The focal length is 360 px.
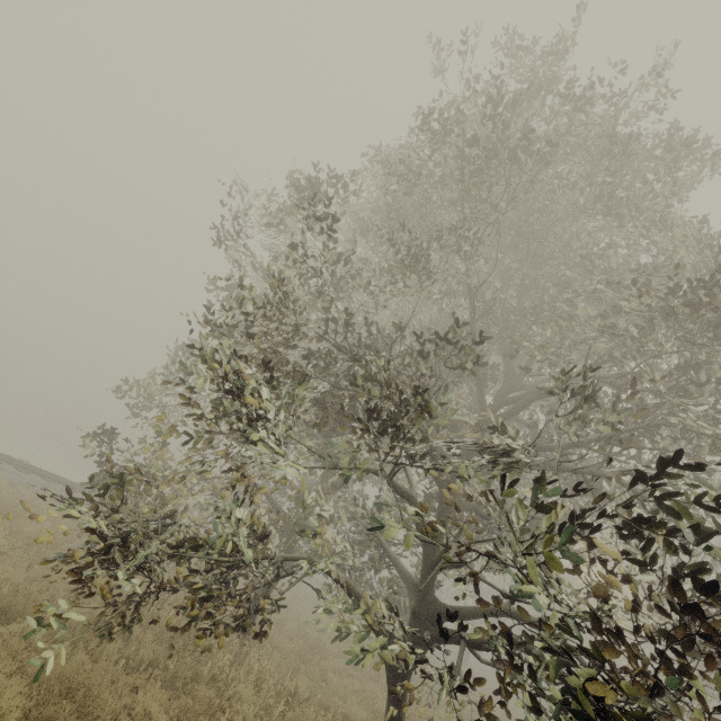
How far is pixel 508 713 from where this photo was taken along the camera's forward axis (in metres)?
5.13

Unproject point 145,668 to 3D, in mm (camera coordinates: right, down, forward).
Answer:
(-4058, 5826, 6816)

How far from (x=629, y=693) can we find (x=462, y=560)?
4.27ft

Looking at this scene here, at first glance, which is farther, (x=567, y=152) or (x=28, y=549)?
(x=28, y=549)

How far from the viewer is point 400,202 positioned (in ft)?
29.8

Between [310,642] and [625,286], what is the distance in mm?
14835

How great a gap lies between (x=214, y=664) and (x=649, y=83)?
13277 mm

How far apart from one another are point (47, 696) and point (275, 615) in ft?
37.4

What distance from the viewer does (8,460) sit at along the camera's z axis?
1620cm

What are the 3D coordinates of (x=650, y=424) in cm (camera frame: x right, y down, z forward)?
(526, 115, 654)

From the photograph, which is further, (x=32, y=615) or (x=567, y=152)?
(x=567, y=152)

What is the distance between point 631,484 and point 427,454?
225cm

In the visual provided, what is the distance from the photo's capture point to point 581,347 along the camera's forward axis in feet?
23.9

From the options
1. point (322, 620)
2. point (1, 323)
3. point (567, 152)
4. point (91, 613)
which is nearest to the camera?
point (91, 613)

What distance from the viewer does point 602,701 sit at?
2.51 m

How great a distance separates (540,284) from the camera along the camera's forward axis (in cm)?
908

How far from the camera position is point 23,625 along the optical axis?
5.50 meters

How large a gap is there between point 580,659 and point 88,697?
23.6ft

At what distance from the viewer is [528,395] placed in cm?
812

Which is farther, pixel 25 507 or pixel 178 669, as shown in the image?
pixel 178 669

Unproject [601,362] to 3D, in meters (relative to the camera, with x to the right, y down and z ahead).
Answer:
(4.69, 0.03, 7.02)

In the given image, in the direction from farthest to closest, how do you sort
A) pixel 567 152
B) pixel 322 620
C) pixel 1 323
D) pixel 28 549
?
pixel 1 323, pixel 322 620, pixel 28 549, pixel 567 152

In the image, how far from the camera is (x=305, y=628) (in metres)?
14.6
